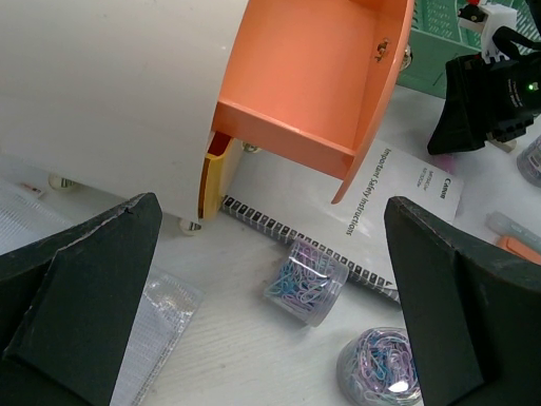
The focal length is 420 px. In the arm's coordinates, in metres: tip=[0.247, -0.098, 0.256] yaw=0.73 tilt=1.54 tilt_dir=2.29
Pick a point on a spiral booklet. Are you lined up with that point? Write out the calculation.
Spiral booklet: pixel (279, 196)
Where the gripper would land if it went straight down: (207, 353)
Offset right in the image: about 0.055 m
Offset up in the image: about 0.150 m
Image right, in the arm's axes = (cos(yaw), sin(yaw)) = (cos(0.73), sin(0.73)) = (0.745, 0.667)
Image up, in the arm's axes = (-sin(yaw), cos(yaw)) = (-0.667, 0.745)
Move = offset right * image right + offset up * image up = 0.055 * (0.745, 0.667) + 0.150 * (-0.667, 0.745) = (-0.059, 0.148) m
Target = tip + move = (0.247, -0.098) + (-0.059, 0.148) = (0.188, 0.050) m
Length of the move = sqrt((-0.059)^2 + 0.148^2) = 0.159 m
Lined up (within 0.02 m)? 0.159 >= 0.02, so no
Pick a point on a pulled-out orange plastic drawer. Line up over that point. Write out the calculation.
Pulled-out orange plastic drawer: pixel (315, 63)
Where the gripper would land if it went straight down: (207, 353)
Offset right in the image: about 0.040 m
Offset up in the image: about 0.151 m
Image right, in the arm's axes = (cos(yaw), sin(yaw)) = (cos(0.73), sin(0.73)) = (0.745, 0.667)
Image up, in the arm's axes = (-sin(yaw), cos(yaw)) = (-0.667, 0.745)
Move = offset right * image right + offset up * image up = 0.040 * (0.745, 0.667) + 0.151 * (-0.667, 0.745) = (-0.071, 0.139) m
Target = tip + move = (0.247, -0.098) + (-0.071, 0.139) = (0.176, 0.041) m
Length of the move = sqrt((-0.071)^2 + 0.139^2) = 0.156 m
Lined up before moving (within 0.02 m)? 0.156 >= 0.02, so no
